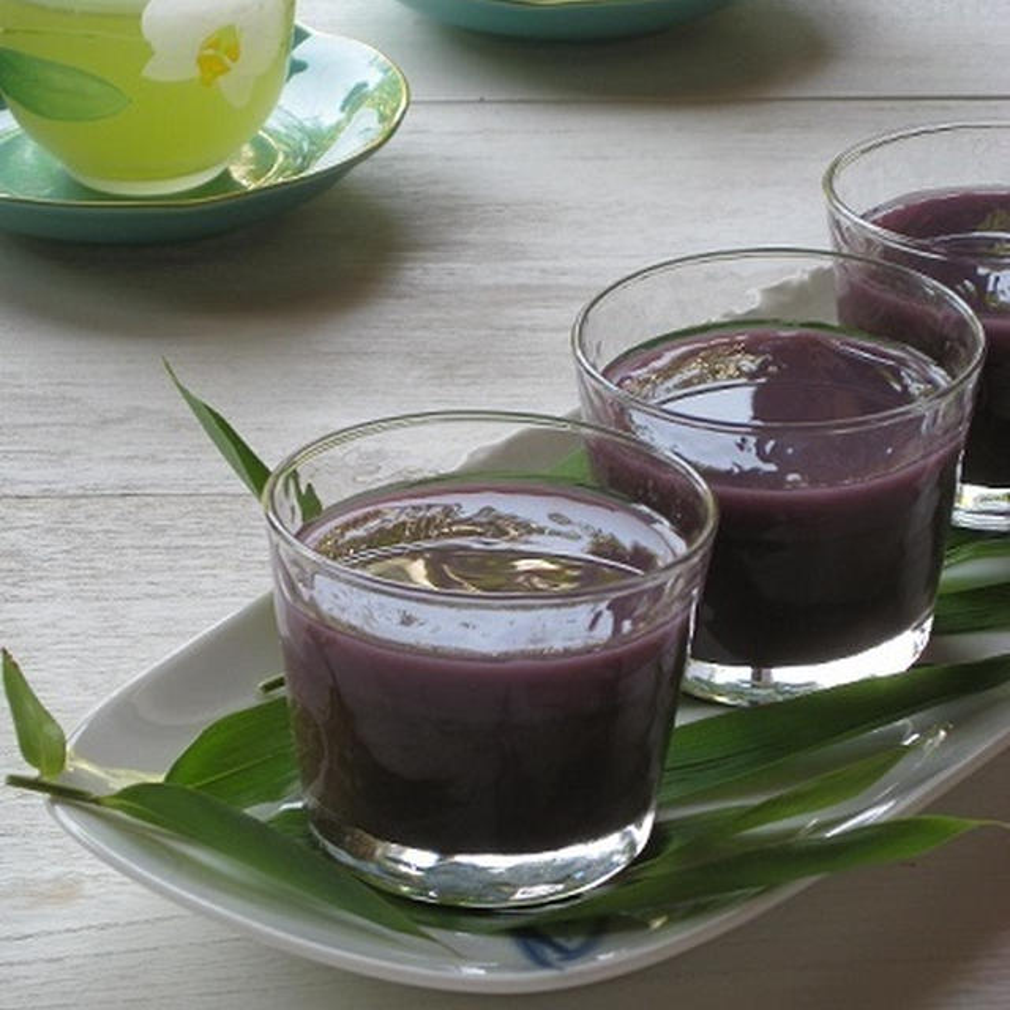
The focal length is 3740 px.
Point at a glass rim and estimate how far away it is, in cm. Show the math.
Location: (507, 597)
Edge pixels: (261, 493), (715, 521)
Size in the image = √((715 − 261)² + (521 − 493)²) = 455 px
True size ≈ 8.3 cm
Depth = focal length × true size ÷ size in the image = 3740 × 8.3 ÷ 455 = 68.2 cm
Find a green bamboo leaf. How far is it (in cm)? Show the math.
Location: (759, 868)
Edge pixels: (485, 925), (982, 821)
Size in the image = √((982 − 485)² + (925 − 821)²) = 508 px
True size ≈ 8.9 cm
Depth = focal length × true size ÷ size in the image = 3740 × 8.9 ÷ 508 = 65.5 cm
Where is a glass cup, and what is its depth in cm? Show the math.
Location: (486, 646)
Edge pixels: (477, 901), (491, 414)
Size in the image = √((491 − 477)² + (901 − 414)²) = 487 px
True size ≈ 8.7 cm
Depth = focal length × true size ÷ size in the image = 3740 × 8.7 ÷ 487 = 66.8 cm
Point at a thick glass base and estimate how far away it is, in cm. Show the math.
Location: (486, 867)
Edge pixels: (325, 851), (644, 845)
Size in the image = √((644 − 325)² + (851 − 845)²) = 319 px
True size ≈ 5.7 cm
Depth = focal length × true size ÷ size in the image = 3740 × 5.7 ÷ 319 = 66.8 cm
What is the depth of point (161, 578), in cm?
81.2
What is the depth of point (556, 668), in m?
0.650
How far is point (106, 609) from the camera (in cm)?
79.7
